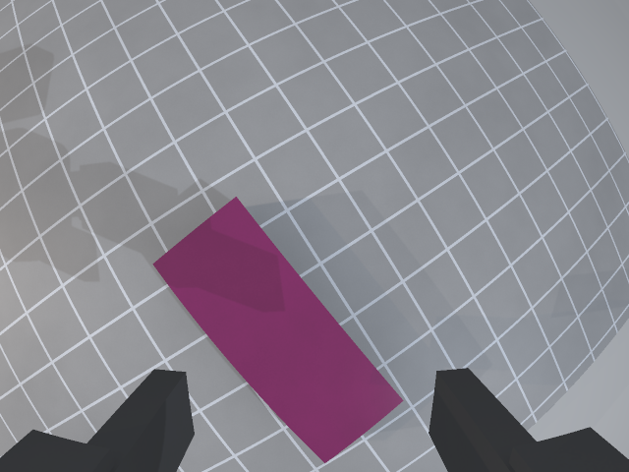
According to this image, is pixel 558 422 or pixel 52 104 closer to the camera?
pixel 52 104

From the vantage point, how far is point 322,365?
0.18 m

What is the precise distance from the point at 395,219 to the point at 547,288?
127 millimetres

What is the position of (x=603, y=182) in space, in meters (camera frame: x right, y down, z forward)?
(0.241, -0.045, 0.247)

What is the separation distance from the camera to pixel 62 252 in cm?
19.6

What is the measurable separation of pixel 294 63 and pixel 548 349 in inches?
10.41

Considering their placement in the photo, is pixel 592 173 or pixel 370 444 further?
pixel 592 173

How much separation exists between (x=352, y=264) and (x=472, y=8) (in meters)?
0.23

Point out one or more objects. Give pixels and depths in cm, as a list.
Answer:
- block (276, 331): 17.6 cm

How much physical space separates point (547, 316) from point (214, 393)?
0.749ft

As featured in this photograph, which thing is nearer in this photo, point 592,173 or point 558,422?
point 592,173

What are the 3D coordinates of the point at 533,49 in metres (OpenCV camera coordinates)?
(0.182, -0.155, 0.251)

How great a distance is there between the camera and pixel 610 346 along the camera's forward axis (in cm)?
102.6

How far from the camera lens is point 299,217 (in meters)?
0.21

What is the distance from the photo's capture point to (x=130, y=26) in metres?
0.21

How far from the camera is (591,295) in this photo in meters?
0.24

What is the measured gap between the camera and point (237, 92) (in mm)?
218

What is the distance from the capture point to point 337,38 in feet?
0.75
